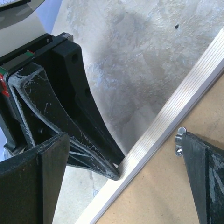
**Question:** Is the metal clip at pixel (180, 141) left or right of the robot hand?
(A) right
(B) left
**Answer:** A

